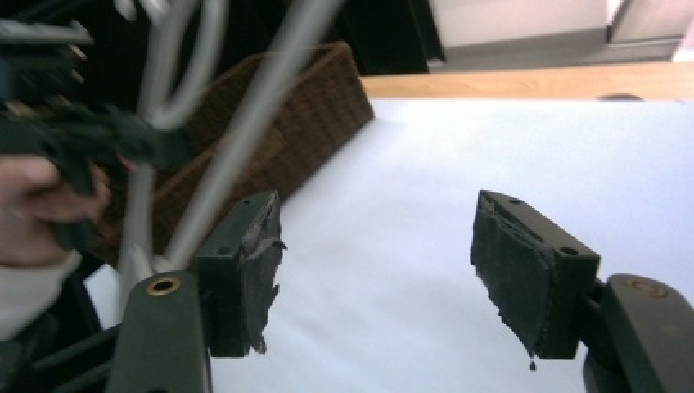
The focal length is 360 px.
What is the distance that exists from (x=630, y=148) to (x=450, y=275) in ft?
0.635

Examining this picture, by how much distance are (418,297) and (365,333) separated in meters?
0.051

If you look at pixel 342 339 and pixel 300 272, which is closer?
pixel 342 339

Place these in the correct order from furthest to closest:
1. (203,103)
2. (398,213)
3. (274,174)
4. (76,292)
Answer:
1. (203,103)
2. (76,292)
3. (274,174)
4. (398,213)

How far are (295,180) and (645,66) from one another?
1.402ft

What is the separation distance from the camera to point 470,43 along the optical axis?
1946 millimetres

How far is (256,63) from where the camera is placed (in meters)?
0.650

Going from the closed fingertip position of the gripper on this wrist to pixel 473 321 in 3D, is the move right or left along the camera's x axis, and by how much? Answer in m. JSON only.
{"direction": "right", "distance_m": 0.083}

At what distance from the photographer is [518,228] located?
8.3 centimetres

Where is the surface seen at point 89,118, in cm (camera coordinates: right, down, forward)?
(-17.9, -5.4, 24.6)

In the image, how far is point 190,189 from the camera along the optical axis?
0.378 meters

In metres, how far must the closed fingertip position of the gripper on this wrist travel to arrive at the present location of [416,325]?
0.192

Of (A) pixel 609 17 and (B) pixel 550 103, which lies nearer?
(B) pixel 550 103

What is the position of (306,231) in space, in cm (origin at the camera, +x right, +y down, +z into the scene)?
(-4.5, 4.1, 40.8)

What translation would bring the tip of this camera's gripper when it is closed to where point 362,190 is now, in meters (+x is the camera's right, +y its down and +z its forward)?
(0.010, -0.013, 0.307)

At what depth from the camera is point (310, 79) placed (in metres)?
0.446

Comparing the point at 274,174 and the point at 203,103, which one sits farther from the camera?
the point at 203,103

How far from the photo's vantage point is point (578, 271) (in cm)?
6.9

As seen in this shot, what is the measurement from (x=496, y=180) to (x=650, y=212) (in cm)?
11.8

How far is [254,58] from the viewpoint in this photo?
2.128 ft

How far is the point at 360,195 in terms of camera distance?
41.4 cm

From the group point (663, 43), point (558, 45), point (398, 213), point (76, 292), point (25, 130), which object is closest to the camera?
point (25, 130)

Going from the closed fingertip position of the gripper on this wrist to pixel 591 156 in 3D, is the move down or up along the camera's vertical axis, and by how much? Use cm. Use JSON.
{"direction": "up", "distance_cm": 4.2}

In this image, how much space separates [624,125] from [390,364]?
30.1 cm

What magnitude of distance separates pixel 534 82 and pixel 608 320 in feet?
1.562

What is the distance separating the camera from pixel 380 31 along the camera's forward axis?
5.124 feet

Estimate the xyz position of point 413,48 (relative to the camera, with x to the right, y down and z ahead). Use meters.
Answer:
(0.286, -0.631, 1.516)
